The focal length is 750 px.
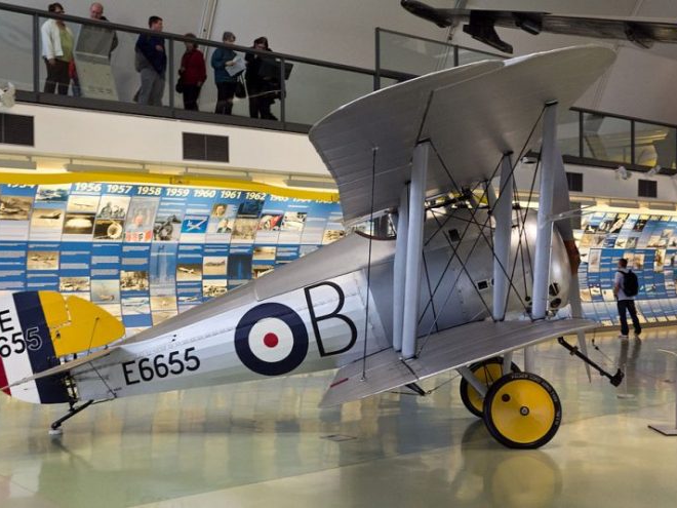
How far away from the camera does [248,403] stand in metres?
7.42

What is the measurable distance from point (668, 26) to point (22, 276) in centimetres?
956

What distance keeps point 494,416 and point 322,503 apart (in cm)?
169

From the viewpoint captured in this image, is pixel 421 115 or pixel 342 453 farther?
pixel 342 453

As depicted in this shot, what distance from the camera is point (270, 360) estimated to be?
19.1 ft

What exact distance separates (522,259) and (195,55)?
4897 millimetres

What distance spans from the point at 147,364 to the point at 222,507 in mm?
1996

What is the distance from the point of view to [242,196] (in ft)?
31.6

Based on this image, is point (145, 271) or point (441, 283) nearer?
point (441, 283)

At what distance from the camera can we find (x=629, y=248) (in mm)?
15393

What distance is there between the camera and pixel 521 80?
4.59m

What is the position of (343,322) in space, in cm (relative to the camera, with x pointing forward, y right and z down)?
(579, 4, 53)

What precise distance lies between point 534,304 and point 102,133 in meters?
4.99

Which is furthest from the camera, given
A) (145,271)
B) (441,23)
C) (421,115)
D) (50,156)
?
(441,23)

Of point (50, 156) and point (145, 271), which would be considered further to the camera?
point (145, 271)

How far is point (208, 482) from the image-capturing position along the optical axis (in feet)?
15.1

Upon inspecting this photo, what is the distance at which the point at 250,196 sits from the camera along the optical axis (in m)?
9.69

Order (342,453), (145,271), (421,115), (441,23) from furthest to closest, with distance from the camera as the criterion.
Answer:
(441,23)
(145,271)
(342,453)
(421,115)

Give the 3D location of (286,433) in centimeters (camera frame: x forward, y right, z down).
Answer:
(606, -42, 145)

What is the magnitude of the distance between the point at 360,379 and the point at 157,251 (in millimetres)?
5084

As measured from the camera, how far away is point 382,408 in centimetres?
712

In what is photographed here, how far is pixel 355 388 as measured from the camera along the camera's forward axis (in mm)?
4831

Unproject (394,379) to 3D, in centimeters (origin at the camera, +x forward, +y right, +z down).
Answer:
(475, 35, 79)
